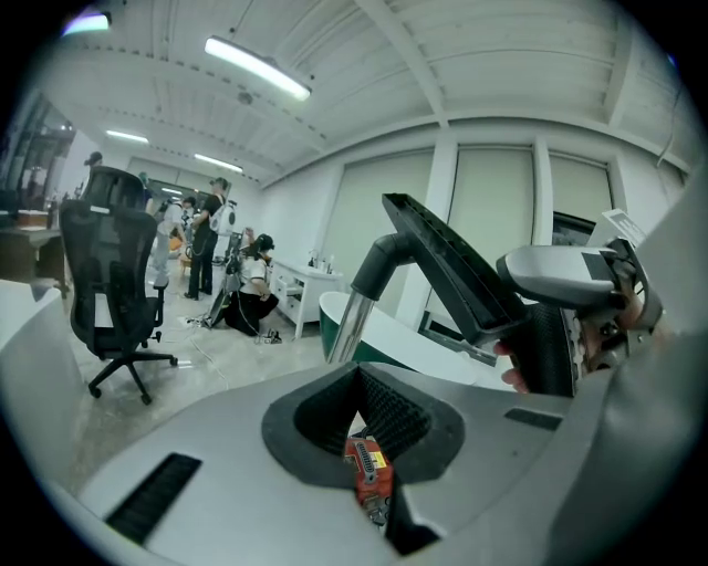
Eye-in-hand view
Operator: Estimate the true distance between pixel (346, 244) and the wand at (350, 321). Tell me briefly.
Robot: Straight-line distance, pixel (346, 244) to the wand at (350, 321): 2.20 m.
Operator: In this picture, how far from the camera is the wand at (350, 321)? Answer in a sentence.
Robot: The distance between the lens and the wand at (350, 321) is 0.19 m.
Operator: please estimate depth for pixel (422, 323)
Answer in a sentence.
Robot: The photo places pixel (422, 323) at a depth of 1.78 m.
